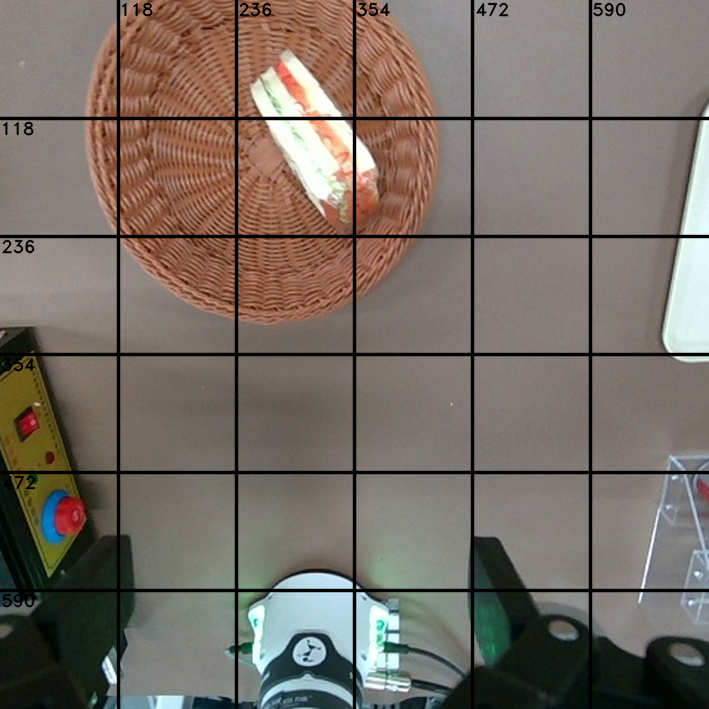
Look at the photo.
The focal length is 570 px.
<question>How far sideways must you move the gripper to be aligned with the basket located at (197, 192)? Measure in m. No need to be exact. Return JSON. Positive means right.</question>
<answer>{"right_m": -0.13}</answer>
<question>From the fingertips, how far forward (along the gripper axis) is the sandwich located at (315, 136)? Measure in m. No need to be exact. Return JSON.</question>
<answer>{"answer_m": 0.30}</answer>
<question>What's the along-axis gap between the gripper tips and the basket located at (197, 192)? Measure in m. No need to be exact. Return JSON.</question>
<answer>{"answer_m": 0.40}</answer>
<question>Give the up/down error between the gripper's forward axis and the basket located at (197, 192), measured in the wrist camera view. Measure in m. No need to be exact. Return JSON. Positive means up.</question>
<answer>{"up_m": 0.15}</answer>
